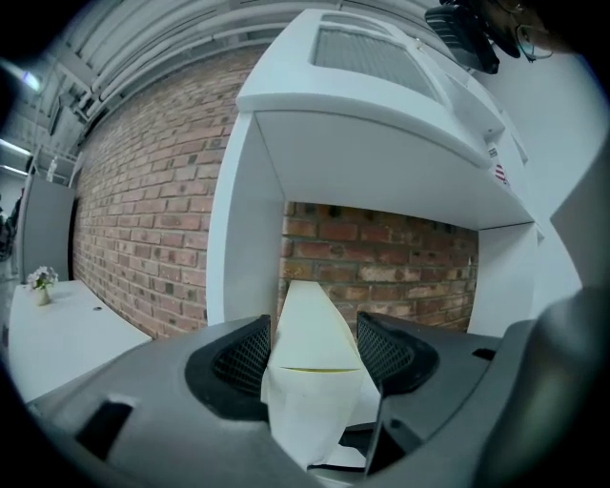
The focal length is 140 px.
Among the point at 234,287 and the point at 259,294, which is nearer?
the point at 234,287

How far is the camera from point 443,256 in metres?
0.411

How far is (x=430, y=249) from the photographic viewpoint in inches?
16.14

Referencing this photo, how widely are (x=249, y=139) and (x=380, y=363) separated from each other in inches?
7.20

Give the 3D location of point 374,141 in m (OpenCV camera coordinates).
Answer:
(0.065, -0.104, 0.121)

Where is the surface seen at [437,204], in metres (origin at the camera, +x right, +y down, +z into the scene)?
(0.265, -0.083, 0.237)

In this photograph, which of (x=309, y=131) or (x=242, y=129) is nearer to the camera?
(x=242, y=129)

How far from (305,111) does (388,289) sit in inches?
18.07

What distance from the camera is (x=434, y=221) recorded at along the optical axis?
41.6 cm

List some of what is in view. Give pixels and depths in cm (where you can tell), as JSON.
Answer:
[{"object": "brick wall", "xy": [381, 257], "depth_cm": 40.1}, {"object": "cream panel", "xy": [307, 318]}]

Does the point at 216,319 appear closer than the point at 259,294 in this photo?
Yes

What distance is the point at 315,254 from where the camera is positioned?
1.294ft

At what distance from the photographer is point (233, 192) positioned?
0.313 ft

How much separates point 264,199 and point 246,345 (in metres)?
0.154

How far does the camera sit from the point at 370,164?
0.531 ft

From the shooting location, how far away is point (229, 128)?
0.408 meters

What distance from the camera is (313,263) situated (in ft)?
1.290

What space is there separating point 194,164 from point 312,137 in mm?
523
